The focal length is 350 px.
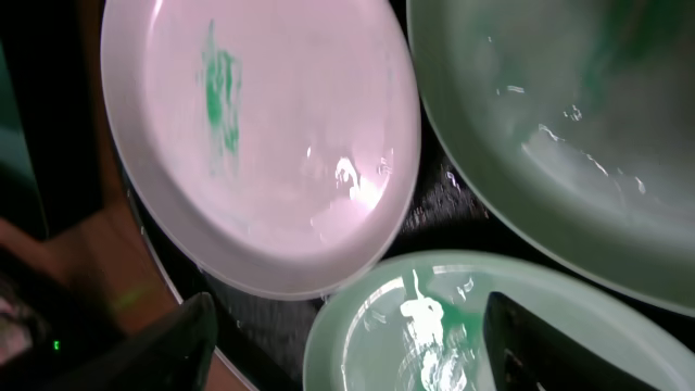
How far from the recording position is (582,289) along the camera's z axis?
0.121 m

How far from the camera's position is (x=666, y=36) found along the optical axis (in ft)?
0.324

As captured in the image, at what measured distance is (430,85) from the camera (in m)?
0.124

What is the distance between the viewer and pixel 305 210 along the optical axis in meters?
0.185

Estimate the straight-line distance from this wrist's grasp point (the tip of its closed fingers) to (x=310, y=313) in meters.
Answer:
0.127

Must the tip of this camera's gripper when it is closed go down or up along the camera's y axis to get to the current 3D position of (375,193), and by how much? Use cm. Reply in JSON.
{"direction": "up", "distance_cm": 3.5}

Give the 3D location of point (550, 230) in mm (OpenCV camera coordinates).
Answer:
(73, 13, 124)

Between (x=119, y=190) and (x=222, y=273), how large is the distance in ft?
0.433

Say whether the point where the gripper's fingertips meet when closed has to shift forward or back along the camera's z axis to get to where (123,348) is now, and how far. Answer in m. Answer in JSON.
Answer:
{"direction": "back", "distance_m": 0.030}

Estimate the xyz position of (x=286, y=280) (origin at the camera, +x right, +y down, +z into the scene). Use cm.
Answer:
(-3.2, 4.8, 19.5)

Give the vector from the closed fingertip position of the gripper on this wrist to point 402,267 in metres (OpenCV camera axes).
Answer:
(0.026, -0.002, 0.064)

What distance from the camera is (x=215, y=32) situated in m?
0.173

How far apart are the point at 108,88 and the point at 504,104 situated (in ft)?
0.673

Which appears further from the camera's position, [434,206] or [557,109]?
[434,206]

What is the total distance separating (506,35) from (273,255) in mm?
159

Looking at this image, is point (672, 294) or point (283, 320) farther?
point (283, 320)

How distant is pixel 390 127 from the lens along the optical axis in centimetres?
14.9

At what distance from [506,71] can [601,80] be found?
28 mm

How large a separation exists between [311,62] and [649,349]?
17.1cm

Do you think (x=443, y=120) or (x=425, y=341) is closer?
(x=443, y=120)

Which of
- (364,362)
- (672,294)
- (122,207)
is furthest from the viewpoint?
(122,207)

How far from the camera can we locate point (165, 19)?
184 mm

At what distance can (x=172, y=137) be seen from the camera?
0.213 metres

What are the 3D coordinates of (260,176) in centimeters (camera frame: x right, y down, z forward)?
(-4.6, -1.0, 19.2)

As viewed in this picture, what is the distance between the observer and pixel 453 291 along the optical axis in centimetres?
15.9

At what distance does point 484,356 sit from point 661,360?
63 mm

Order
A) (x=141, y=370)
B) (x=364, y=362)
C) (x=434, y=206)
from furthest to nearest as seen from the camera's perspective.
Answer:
(x=364, y=362), (x=434, y=206), (x=141, y=370)
